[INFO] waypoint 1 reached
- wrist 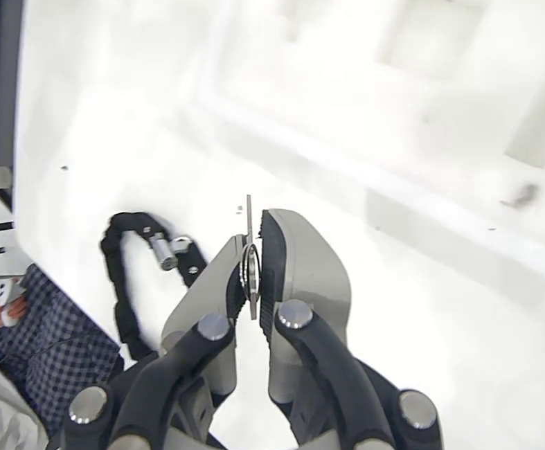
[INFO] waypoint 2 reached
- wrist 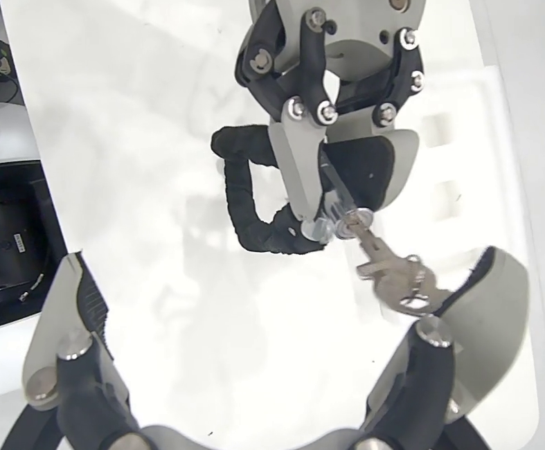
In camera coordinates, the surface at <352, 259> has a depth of 448 millimeters.
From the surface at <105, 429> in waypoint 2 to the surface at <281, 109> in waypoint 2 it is 123 millimeters.
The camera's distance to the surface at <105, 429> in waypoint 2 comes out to 63 millimeters.
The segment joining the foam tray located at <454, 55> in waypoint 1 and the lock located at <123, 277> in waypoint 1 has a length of 428 millimeters.
